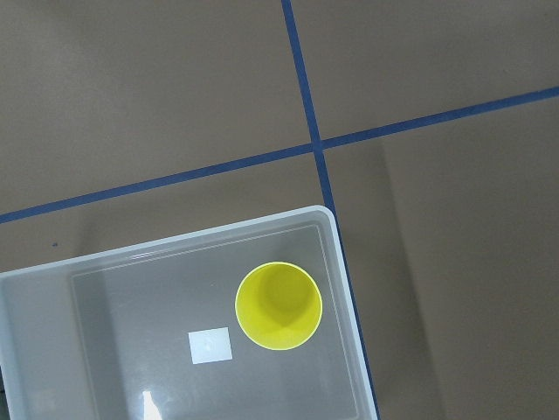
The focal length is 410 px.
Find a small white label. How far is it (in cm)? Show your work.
Pixel: (210, 346)
Endpoints: (191, 348), (229, 343)
Size in pixels = √((229 - 191)² + (348 - 343)²) = 38 px
True size ≈ 4.3 cm
Depth = focal length · true size / size in pixels = 410 · 4.3 / 38 = 46.4 cm
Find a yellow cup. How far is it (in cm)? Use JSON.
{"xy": [278, 301], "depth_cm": 43.5}
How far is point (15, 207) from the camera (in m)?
0.472
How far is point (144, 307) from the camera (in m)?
0.452
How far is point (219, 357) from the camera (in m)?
0.443
